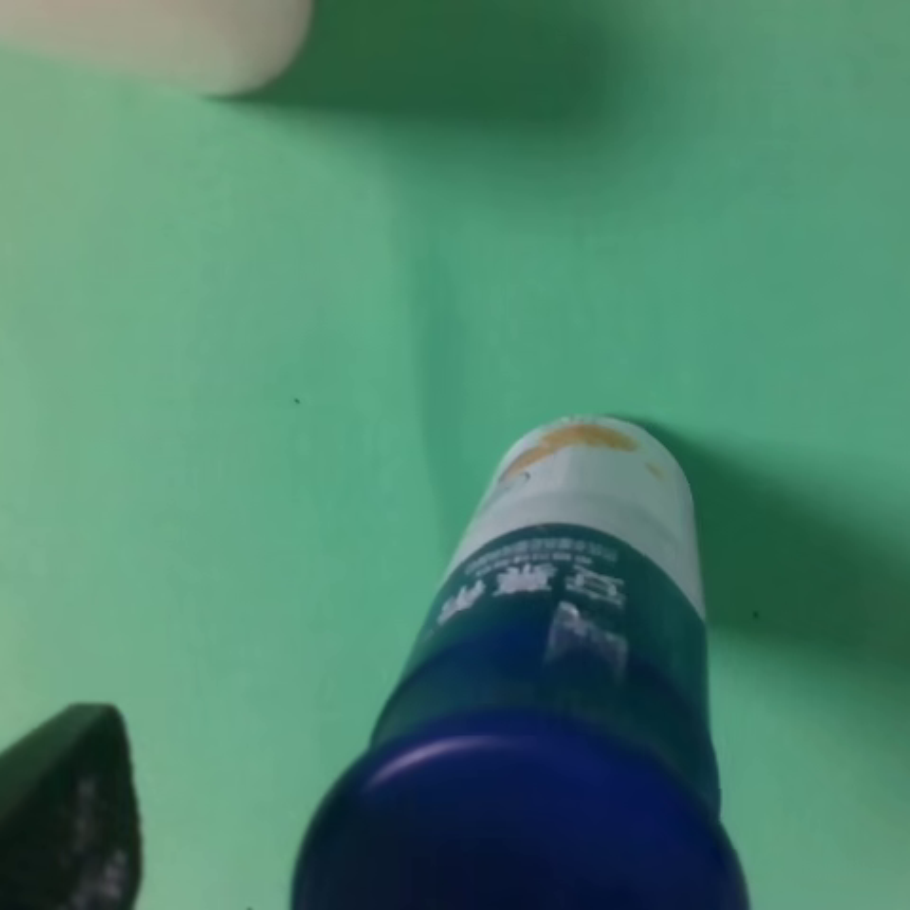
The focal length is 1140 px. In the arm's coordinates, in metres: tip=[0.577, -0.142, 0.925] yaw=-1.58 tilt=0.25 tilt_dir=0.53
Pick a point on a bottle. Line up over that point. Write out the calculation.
Bottle: pixel (537, 768)
Where the gripper would land: (560, 755)
Gap right in the picture ≈ -0.002 m
Gap up in the picture ≈ 0.000 m
Picture right, in the arm's axes = (cos(yaw), sin(yaw)) = (cos(-1.58), sin(-1.58)) = (-0.009, -1.000)
Picture up, in the arm's axes = (-sin(yaw), cos(yaw)) = (1.000, -0.009)
Move = gap right * picture right + gap up * picture up = -0.002 * (-0.009, -1.000) + 0.000 * (1.000, -0.009) = (0.000, 0.002) m
Goal = tip + move = (0.577, -0.142) + (0.000, 0.002) = (0.577, -0.140) m
Distance to move = sqrt(0.000^2 + 0.002^2) = 0.002 m
Lined up before the move (within 0.02 m)? 0.002 < 0.02, so yes
